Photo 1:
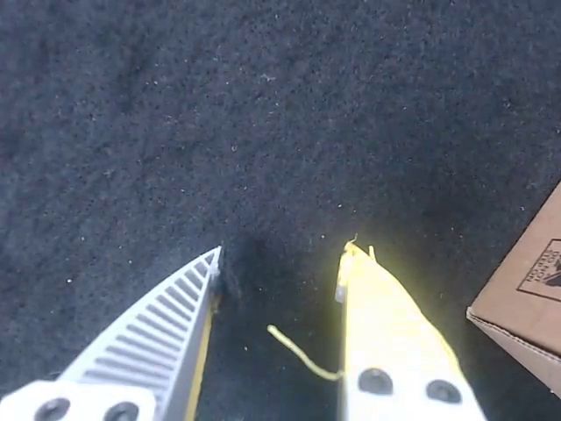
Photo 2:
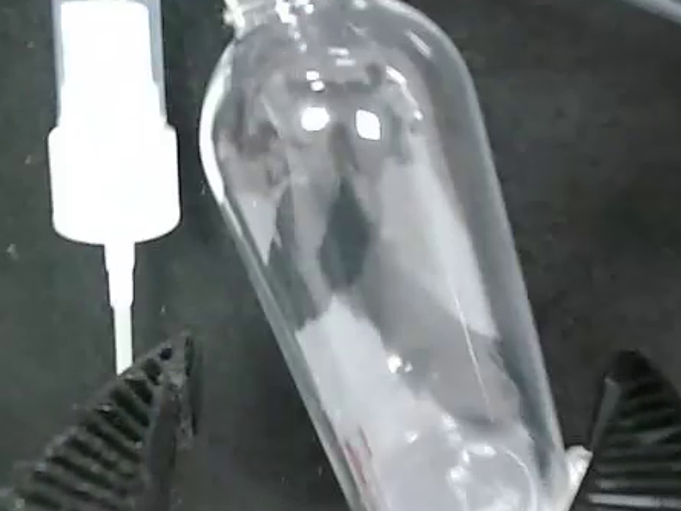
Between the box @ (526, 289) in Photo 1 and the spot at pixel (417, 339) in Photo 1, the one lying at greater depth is the box @ (526, 289) in Photo 1.
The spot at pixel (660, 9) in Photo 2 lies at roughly 4.8 in from the camera.
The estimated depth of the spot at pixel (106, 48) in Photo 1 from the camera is 5.1 in.
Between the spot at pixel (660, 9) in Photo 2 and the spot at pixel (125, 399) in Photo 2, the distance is 4.2 in.
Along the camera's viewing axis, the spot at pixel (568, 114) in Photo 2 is 5.1 in out.
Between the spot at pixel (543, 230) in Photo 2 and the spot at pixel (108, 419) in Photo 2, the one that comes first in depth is the spot at pixel (108, 419) in Photo 2.
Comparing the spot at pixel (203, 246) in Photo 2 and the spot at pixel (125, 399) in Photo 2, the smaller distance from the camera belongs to the spot at pixel (125, 399) in Photo 2.
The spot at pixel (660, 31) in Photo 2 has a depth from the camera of 4.8 in.
